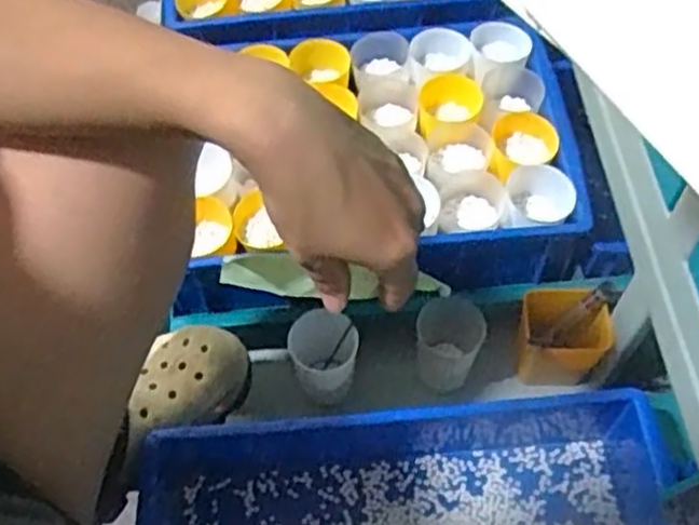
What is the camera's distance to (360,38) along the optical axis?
82.3 centimetres

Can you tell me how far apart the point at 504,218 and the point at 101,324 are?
0.43 metres

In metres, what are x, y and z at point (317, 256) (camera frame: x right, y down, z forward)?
(-0.015, -0.003, 0.368)

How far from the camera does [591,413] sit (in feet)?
2.31

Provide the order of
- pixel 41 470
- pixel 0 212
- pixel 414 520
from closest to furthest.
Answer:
pixel 0 212
pixel 41 470
pixel 414 520

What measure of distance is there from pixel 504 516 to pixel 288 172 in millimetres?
453

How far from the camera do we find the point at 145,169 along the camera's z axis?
1.265 ft

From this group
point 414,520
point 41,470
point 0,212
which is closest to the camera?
point 0,212

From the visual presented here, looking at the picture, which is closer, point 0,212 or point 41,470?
point 0,212

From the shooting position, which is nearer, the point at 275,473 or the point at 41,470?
the point at 41,470

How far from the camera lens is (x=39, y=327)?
40.4 cm

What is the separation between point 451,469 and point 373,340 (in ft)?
0.46

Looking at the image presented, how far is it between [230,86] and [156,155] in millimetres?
78

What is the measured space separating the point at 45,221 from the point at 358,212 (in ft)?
0.52

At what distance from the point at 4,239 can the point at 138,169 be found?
2.98 inches

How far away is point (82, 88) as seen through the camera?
13.01 inches

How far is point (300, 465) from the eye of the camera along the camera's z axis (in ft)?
2.29

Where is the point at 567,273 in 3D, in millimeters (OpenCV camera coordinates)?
(211, 11, 771)

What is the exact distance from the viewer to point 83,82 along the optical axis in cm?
32.9

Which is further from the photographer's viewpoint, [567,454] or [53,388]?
[567,454]

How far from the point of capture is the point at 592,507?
0.68 m

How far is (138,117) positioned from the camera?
0.34 meters

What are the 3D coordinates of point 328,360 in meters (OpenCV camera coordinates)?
(-0.020, 0.090, 0.730)
